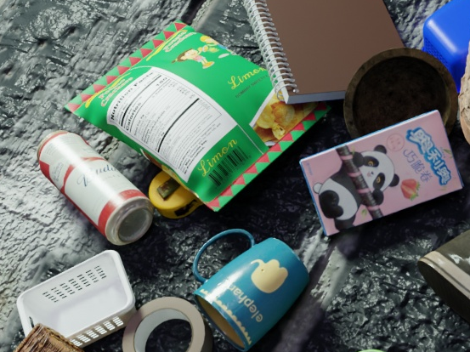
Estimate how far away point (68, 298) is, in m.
0.853
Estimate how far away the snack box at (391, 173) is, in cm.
83.1
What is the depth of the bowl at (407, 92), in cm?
86.0
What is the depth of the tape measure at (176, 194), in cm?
92.2
